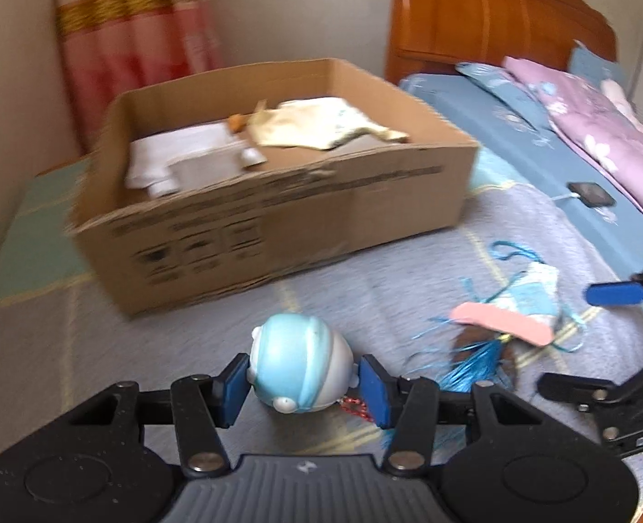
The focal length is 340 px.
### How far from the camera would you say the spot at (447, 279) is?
As far as I can tell, the spot at (447, 279) is 227 millimetres from the camera.

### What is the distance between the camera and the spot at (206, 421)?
The image puts the spot at (206, 421) at a depth of 73 millimetres.

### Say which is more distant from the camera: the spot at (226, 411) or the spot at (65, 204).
Between the spot at (226, 411) and the spot at (65, 204), the one lying at greater depth is the spot at (65, 204).

